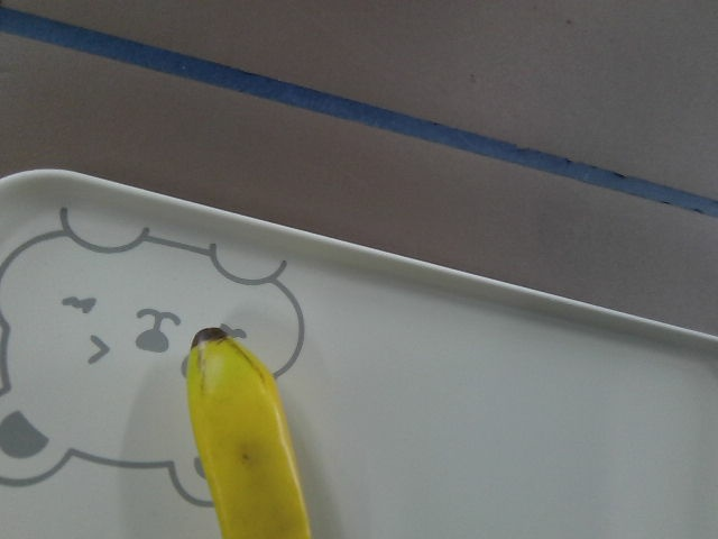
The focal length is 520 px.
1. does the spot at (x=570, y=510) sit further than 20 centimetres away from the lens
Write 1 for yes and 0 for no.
1
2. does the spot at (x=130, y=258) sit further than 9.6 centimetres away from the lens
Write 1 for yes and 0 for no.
1
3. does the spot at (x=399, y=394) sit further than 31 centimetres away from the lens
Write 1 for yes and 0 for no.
0
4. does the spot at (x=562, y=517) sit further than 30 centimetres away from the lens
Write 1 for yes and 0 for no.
0
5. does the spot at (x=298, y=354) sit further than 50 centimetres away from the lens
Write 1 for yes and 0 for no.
0
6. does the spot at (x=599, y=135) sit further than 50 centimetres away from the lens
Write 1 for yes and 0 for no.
0
